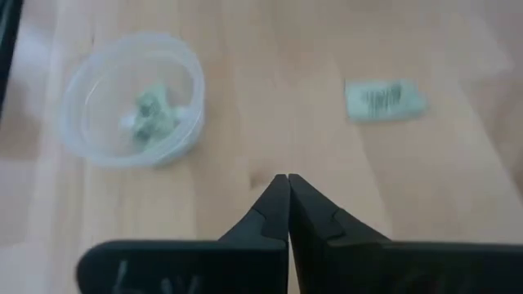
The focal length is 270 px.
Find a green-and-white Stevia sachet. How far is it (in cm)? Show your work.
Pixel: (382, 100)
Endpoints: (347, 101), (425, 99)
Size in pixels = sqrt((425 - 347)^2 + (101 - 99)^2) = 78 px
Physical size ≈ 6.5 cm
Distance = focal length * physical size / size in pixels = 270 * 6.5 / 78 = 22.5 cm
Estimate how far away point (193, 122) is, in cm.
17.6
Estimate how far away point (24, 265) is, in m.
0.206
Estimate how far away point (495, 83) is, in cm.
21.8
